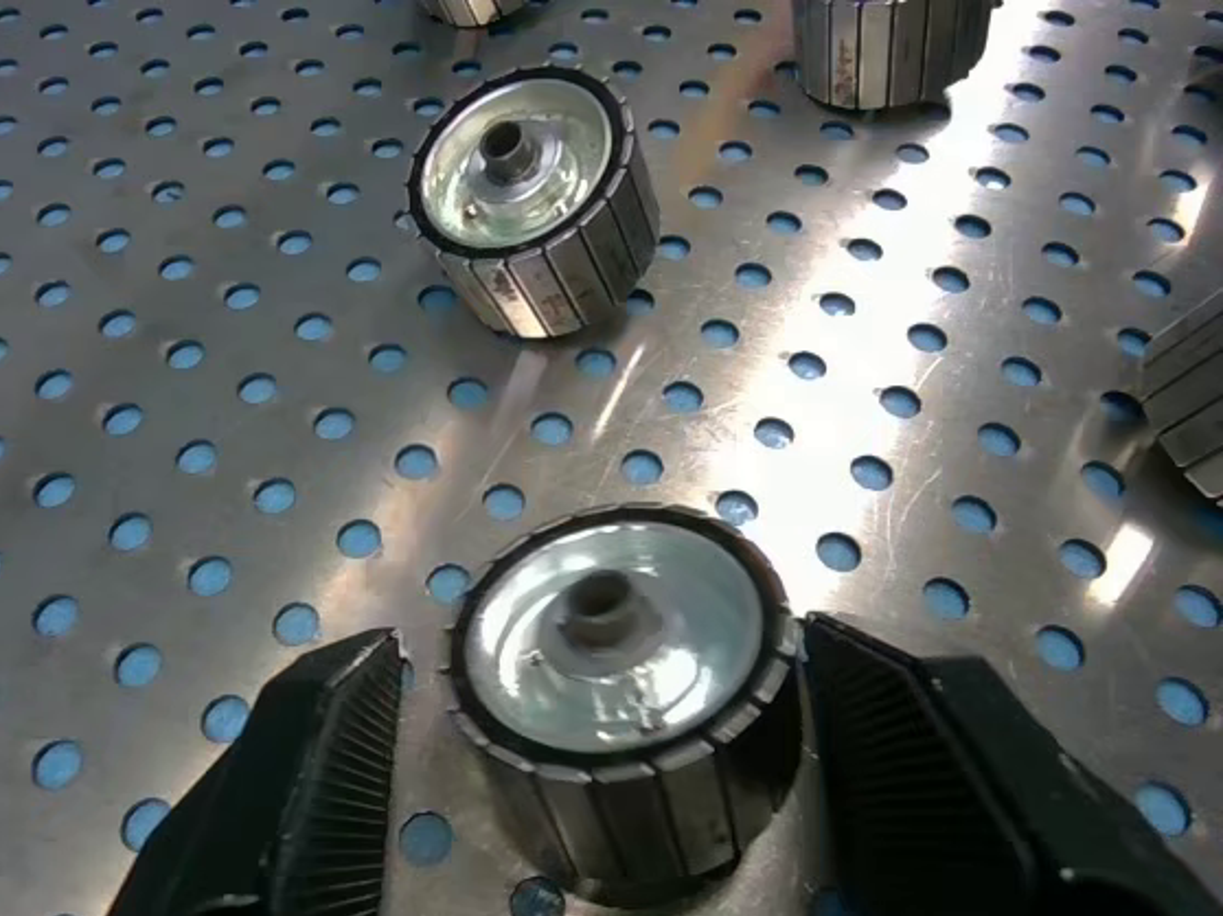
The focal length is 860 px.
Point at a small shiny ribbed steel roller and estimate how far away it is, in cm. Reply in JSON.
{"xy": [869, 53], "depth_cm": 15.5}
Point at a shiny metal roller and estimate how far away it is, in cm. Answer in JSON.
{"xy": [625, 645], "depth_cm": 9.0}
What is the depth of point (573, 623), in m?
0.09
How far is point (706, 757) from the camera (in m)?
0.08
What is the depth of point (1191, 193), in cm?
15.7
